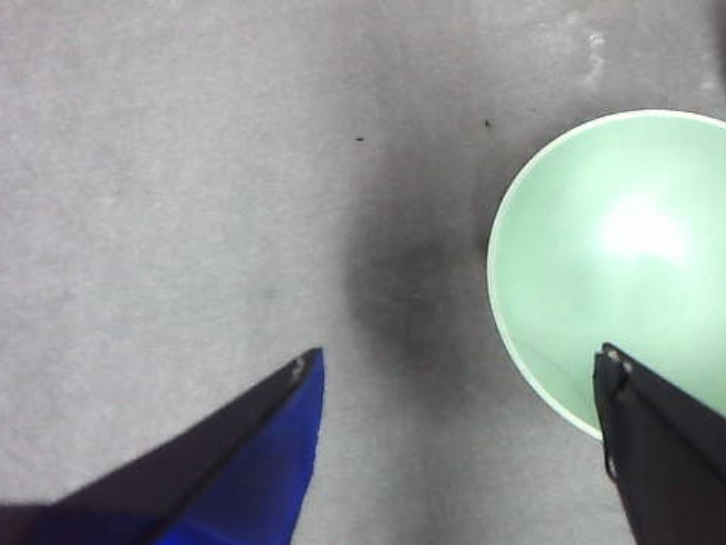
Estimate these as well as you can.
Prompt: Is the green bowl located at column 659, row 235 further left than the gripper is?
Response: nope

Prompt: What is the projected distance from the fingertips to the green bowl along the approach direction? (in millimetres) Digits only.
Response: 219

